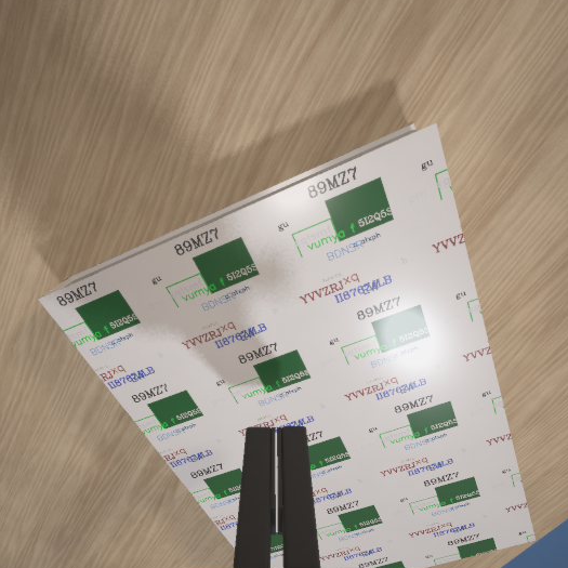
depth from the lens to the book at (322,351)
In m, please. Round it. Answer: 0.16
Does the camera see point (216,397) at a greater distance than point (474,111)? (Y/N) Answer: Y
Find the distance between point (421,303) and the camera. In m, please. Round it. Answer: 0.15
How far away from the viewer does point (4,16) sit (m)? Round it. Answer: 0.13
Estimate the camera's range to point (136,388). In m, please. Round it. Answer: 0.17
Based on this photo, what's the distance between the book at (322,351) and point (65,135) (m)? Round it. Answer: 0.14
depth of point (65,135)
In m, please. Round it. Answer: 0.15
